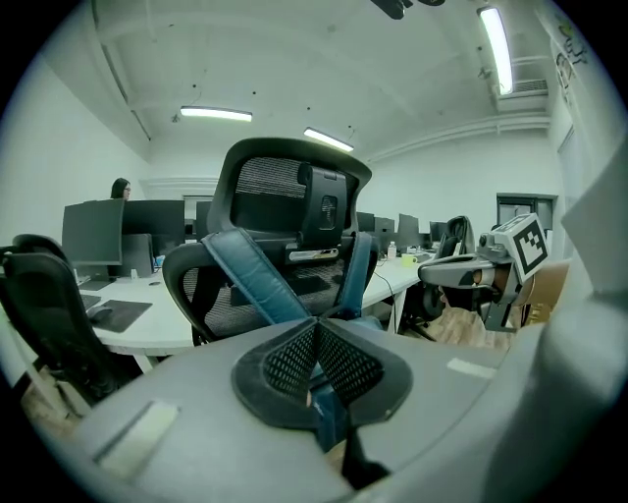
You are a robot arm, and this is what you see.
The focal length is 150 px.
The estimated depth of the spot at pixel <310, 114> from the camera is 221.5 centimetres.
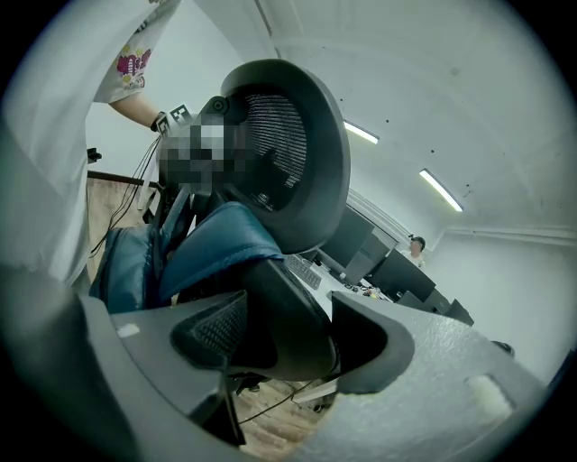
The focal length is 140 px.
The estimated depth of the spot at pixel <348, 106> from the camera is 205.7 centimetres.
